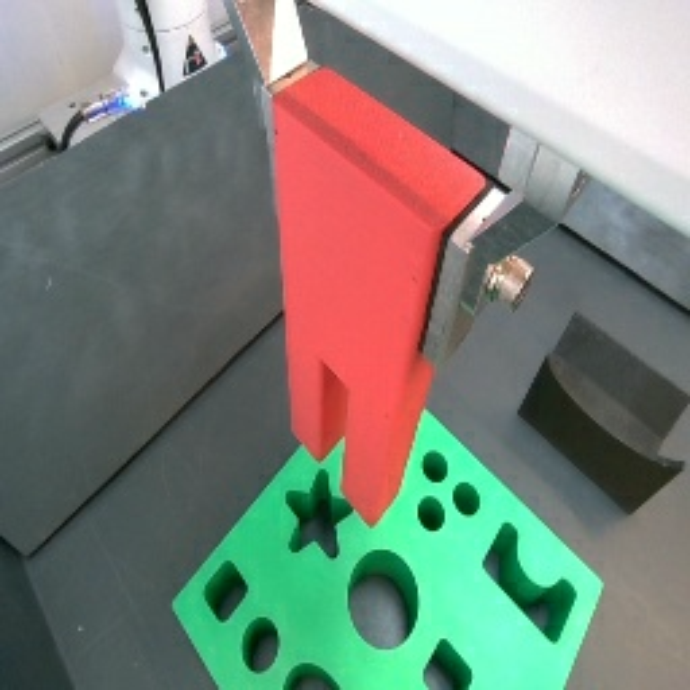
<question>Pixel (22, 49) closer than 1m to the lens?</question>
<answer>Yes</answer>
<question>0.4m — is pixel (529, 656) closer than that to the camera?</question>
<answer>Yes</answer>
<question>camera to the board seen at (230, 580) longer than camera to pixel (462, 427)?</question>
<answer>No</answer>
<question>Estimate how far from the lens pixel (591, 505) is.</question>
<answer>0.394m</answer>
